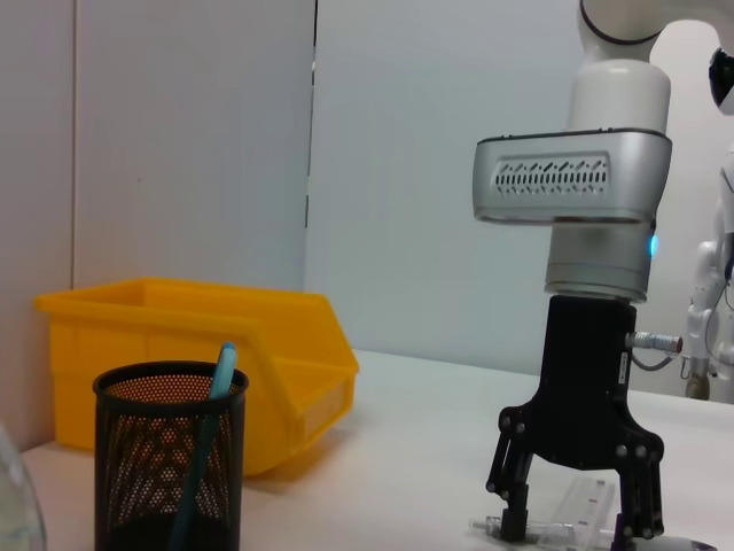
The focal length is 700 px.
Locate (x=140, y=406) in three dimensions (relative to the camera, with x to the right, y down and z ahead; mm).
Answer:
(-107, 64, 345)

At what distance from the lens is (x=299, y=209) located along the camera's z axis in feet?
3.045

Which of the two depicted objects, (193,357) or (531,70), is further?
(531,70)

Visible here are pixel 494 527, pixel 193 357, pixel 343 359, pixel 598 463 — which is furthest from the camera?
pixel 343 359

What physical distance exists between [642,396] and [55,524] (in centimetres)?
61.9

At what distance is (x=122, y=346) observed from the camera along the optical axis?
516 millimetres

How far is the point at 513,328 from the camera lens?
34.32 inches

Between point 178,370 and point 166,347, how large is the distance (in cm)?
9.1

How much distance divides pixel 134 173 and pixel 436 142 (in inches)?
15.55

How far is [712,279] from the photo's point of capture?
216.0 cm

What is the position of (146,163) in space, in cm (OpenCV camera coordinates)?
(-19.4, -10.4, 64.0)

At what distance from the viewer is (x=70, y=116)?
0.554 metres

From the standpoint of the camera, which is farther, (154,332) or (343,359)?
(343,359)

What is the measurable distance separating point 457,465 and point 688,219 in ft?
7.004

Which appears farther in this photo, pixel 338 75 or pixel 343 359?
pixel 338 75

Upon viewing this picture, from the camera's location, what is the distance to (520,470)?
0.427 metres

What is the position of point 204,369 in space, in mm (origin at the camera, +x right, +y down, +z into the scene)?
(-92, 55, 418)

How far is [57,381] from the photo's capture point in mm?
546

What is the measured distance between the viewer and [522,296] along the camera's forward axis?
86.3 cm

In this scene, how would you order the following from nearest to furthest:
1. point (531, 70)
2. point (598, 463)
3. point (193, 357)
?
point (598, 463)
point (193, 357)
point (531, 70)

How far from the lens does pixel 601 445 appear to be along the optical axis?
1.276 ft

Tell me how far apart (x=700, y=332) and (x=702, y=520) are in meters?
1.870

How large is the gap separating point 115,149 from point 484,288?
0.475 metres
